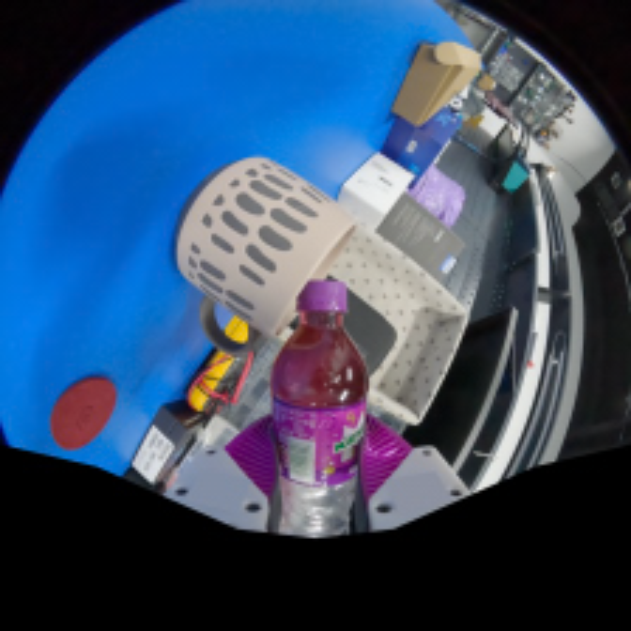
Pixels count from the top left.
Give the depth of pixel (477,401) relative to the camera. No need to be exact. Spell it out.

fourteen inches

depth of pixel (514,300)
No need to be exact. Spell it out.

twenty-eight inches

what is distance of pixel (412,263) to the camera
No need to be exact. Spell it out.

seventeen inches

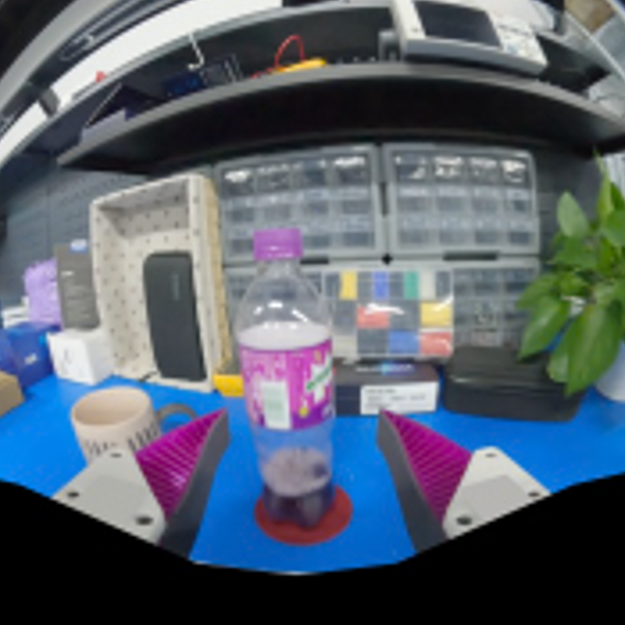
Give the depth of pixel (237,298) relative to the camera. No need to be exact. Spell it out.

twenty-one inches

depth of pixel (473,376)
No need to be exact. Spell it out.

fourteen inches

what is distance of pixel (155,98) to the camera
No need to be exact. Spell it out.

twenty inches

